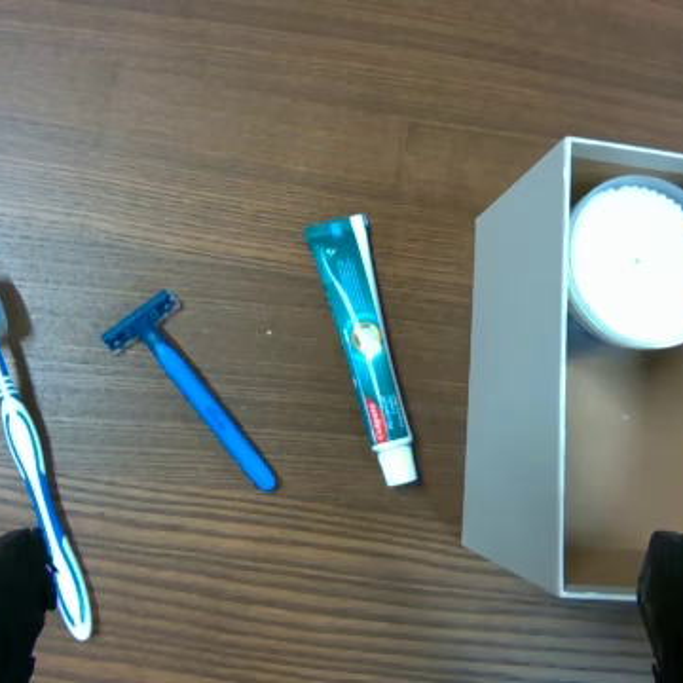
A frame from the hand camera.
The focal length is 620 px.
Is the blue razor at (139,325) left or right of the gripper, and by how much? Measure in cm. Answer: My estimate is 10.3 centimeters to the left.
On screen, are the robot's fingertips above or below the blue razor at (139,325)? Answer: The robot's fingertips appear below the blue razor at (139,325) in the image.
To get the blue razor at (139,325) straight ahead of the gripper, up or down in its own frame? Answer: It's down in the gripper's frame.
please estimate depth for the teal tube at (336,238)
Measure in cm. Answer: Somewhere near 33.2 centimeters.
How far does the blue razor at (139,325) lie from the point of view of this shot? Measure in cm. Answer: Maybe 30.5 centimeters.
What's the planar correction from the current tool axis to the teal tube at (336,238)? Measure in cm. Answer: The gripper should go 0.6 centimeters to the left and 2.3 centimeters down.
